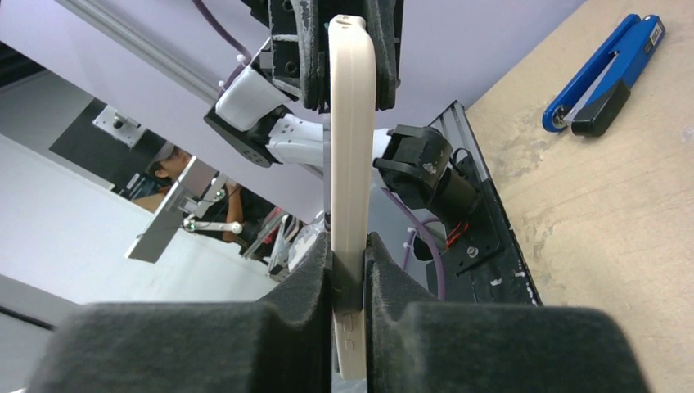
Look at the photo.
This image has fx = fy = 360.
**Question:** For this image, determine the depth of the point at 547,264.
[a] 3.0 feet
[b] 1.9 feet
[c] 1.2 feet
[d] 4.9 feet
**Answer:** [c]

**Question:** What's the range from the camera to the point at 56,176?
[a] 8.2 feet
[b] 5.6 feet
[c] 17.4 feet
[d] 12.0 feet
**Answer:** [a]

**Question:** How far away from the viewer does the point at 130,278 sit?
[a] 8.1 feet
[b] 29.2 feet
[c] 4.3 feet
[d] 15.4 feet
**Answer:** [a]

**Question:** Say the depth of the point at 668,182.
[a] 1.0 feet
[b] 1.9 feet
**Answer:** [a]

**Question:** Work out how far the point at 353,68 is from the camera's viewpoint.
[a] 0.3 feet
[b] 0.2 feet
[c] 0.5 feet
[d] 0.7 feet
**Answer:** [a]

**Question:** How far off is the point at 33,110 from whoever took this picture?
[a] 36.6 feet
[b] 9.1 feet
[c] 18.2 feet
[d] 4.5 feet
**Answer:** [b]

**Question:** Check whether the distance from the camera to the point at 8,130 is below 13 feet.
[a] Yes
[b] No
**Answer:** [a]

